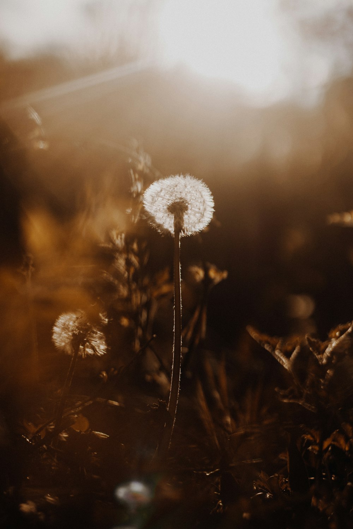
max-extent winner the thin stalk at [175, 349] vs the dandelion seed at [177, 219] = dandelion seed
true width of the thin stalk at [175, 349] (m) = 0.004
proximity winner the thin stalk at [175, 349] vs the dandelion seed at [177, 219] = thin stalk
